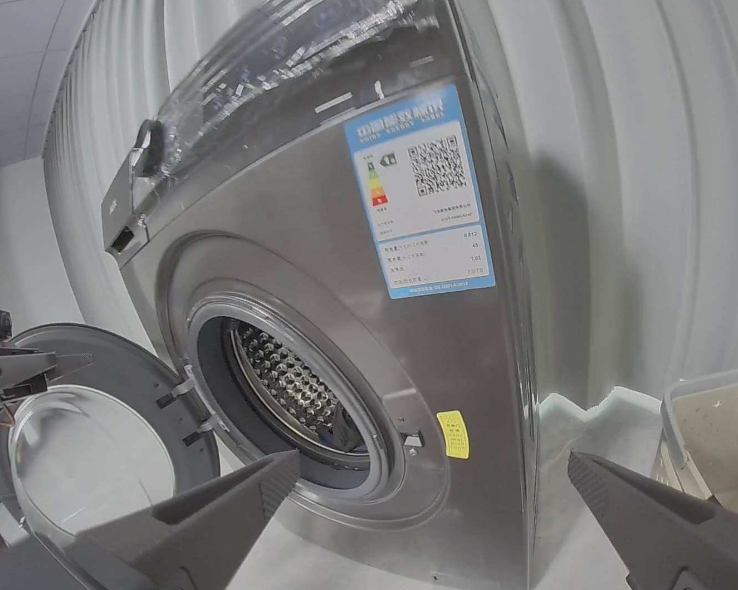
Estimate depth: the spot at pixel x=604, y=318.
=> 56.0 cm
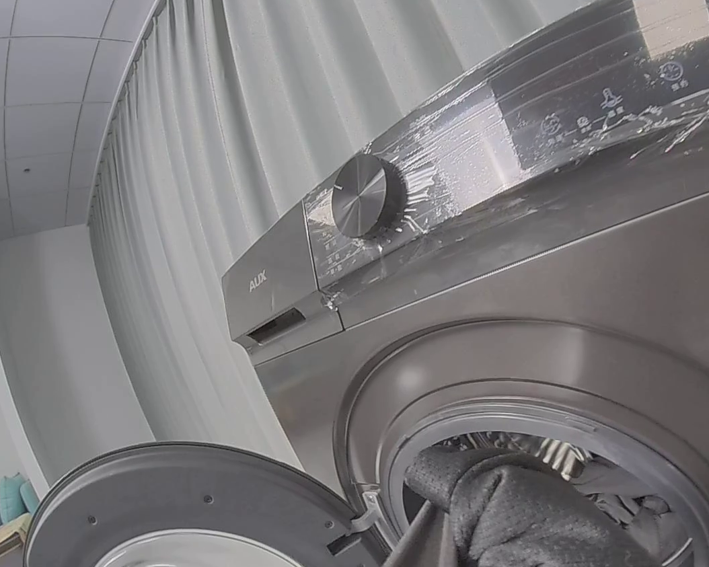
Estimate depth: the spot at pixel x=155, y=393.
=> 277.7 cm
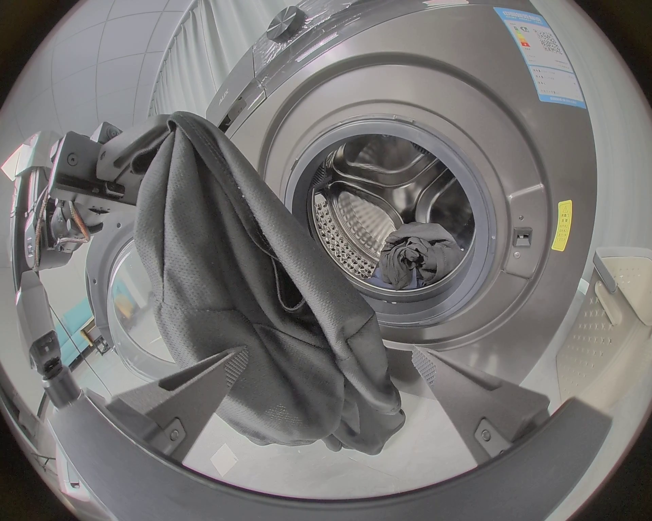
Estimate depth: the spot at pixel x=189, y=136.
=> 7.5 cm
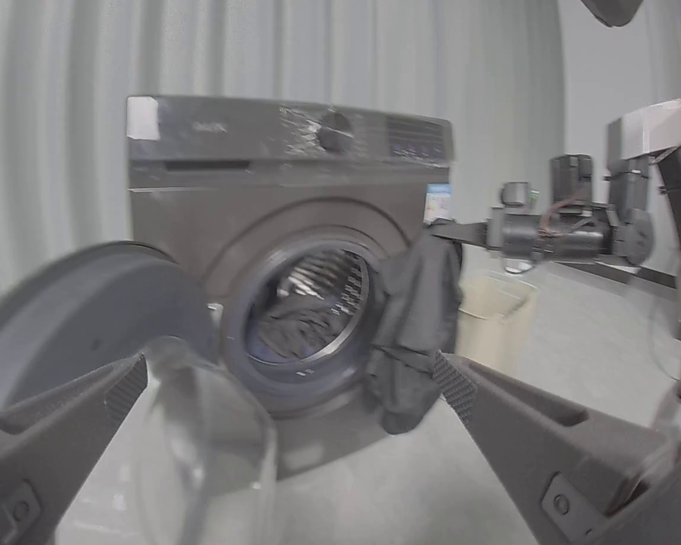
Estimate depth: the spot at pixel x=467, y=74.
=> 127.1 cm
